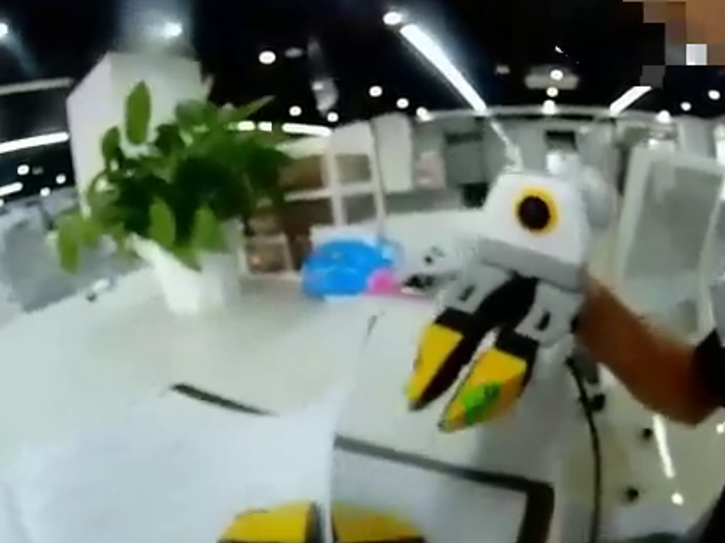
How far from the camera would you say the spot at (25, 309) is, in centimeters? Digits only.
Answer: 137.8
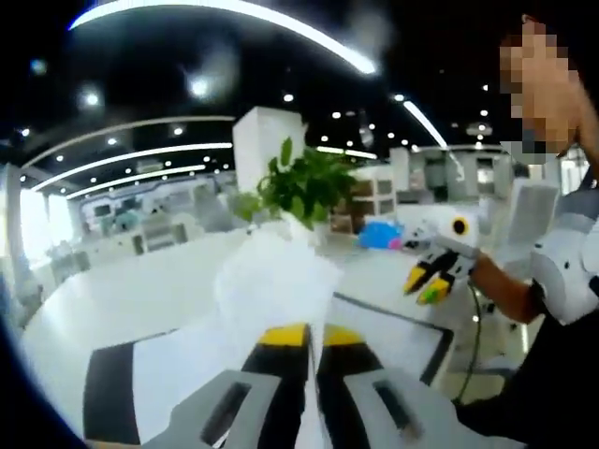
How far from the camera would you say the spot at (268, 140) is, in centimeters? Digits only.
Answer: 324.7
